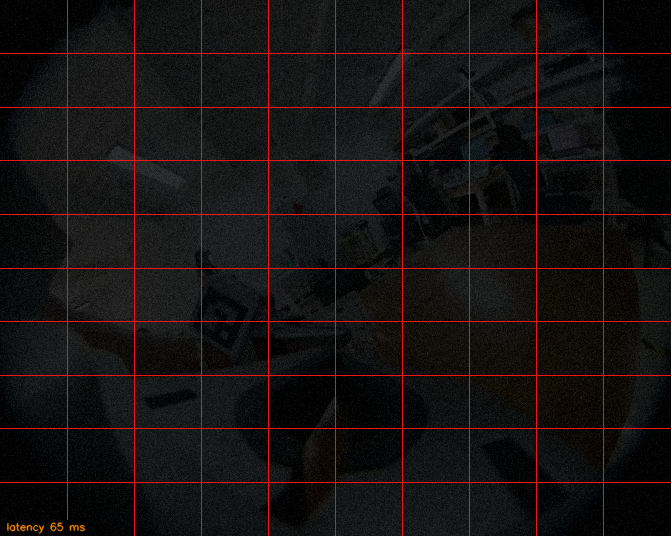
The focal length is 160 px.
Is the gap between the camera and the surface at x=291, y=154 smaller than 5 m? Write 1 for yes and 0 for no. 1
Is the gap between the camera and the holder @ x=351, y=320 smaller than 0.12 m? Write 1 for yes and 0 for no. 0
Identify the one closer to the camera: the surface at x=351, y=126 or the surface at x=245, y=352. In this photo, of the surface at x=351, y=126 and the surface at x=245, y=352, the one closer to the camera is the surface at x=245, y=352.
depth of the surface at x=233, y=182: As far as I can tell, the surface at x=233, y=182 is 2.24 m from the camera.
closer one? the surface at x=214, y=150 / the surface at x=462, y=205 From the camera's viewpoint, the closer of the surface at x=214, y=150 and the surface at x=462, y=205 is the surface at x=462, y=205.
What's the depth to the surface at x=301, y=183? The surface at x=301, y=183 is at a depth of 2.36 m.
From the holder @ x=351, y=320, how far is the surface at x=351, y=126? A straight line from the holder @ x=351, y=320 to the surface at x=351, y=126 would be 3.63 m long.
